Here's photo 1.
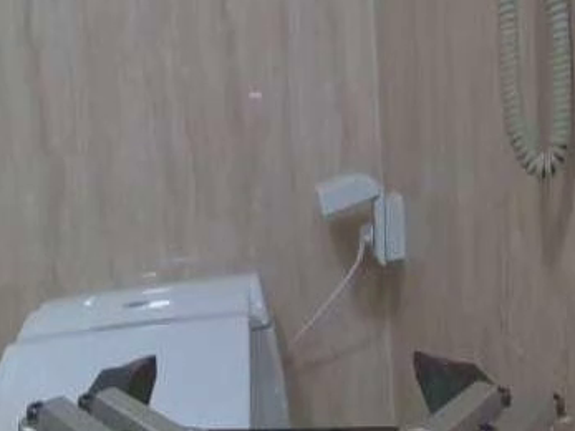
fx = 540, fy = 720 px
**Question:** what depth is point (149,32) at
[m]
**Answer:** Seen from the camera, point (149,32) lies at a depth of 0.988 m.

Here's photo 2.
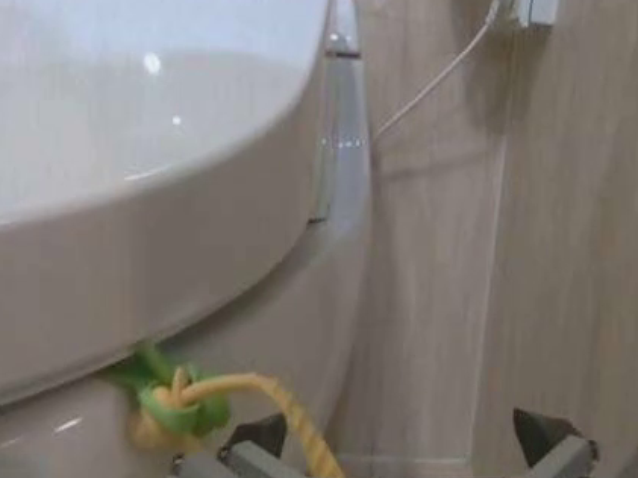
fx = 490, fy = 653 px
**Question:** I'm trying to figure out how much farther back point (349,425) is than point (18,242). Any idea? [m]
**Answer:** Point (349,425) sits deeper in the scene than point (18,242), by 0.640 m.

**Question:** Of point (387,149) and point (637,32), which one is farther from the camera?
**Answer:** Of point (637,32) and point (387,149), the more remote from the camera is point (387,149).

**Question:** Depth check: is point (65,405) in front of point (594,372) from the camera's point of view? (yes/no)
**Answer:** yes

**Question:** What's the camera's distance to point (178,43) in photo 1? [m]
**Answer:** Looking through the camera, point (178,43) in photo 1 is about 0.992 m away.

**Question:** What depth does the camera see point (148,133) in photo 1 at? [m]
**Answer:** The distance between the lens and point (148,133) in photo 1 is 0.996 m.

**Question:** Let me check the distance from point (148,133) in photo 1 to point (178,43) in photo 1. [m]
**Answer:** Point (178,43) in photo 1 lies at a distance from point (148,133) in photo 1 of about 0.137 m.

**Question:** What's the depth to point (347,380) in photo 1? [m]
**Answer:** The distance between the camera and point (347,380) in photo 1 comes out to 1.063 m.

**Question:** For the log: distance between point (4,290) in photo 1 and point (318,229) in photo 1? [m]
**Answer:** Straight-line distance, point (4,290) in photo 1 to point (318,229) in photo 1: 0.603 m.

